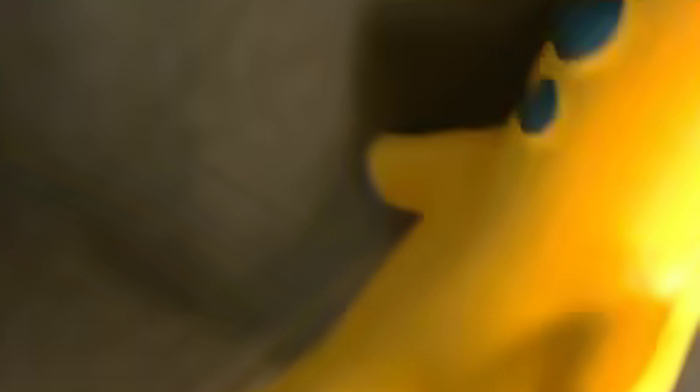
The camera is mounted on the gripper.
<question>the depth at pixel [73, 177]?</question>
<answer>around 22.1 centimetres</answer>
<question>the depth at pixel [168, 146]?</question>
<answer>around 21.0 centimetres</answer>
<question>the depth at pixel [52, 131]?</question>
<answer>around 22.0 centimetres</answer>
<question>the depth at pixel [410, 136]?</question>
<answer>around 18.9 centimetres</answer>
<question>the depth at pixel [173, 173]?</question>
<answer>around 21.1 centimetres</answer>
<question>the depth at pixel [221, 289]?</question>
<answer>around 21.4 centimetres</answer>
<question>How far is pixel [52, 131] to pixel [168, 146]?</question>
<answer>around 3.3 centimetres</answer>
